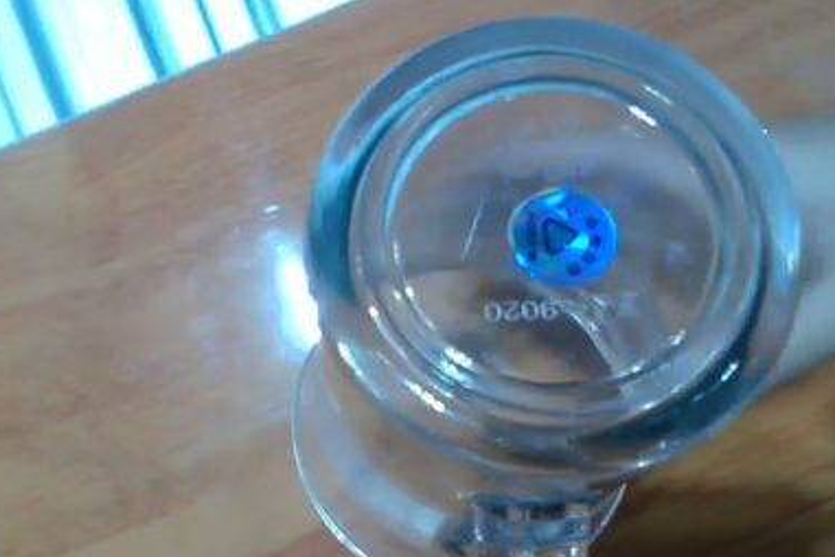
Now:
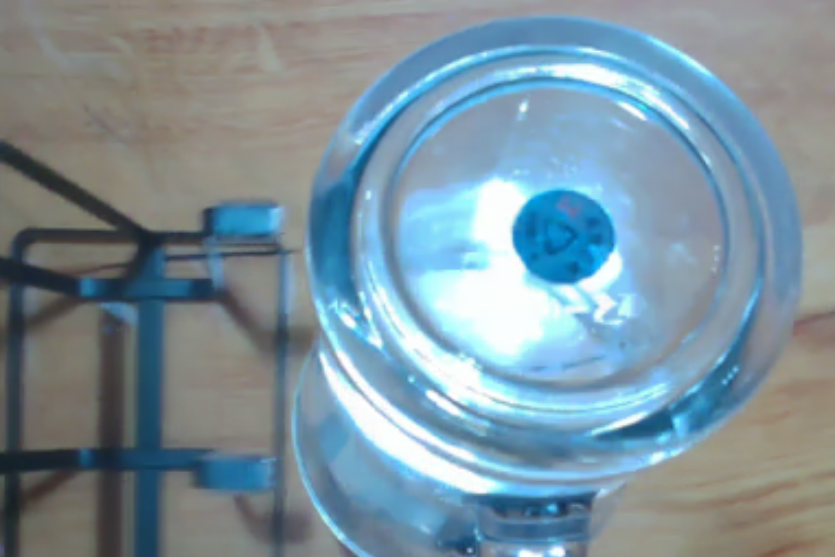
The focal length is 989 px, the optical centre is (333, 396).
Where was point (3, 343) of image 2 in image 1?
out of view
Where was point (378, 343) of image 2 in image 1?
moved
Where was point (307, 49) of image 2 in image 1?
out of view
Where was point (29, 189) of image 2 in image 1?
out of view
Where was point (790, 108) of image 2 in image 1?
[93, 416]
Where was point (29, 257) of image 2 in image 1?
out of view
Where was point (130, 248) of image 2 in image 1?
out of view
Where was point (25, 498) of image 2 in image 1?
out of view
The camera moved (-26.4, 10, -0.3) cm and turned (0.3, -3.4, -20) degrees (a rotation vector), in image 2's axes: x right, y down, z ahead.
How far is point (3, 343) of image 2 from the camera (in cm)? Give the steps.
Same point in image 1: out of view, so can't triangulate
Depth by eye ≈ 45.7 cm
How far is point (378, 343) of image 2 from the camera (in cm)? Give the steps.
Same point in image 1: it moved, so can't triangulate
Depth by eye ≈ 13.7 cm
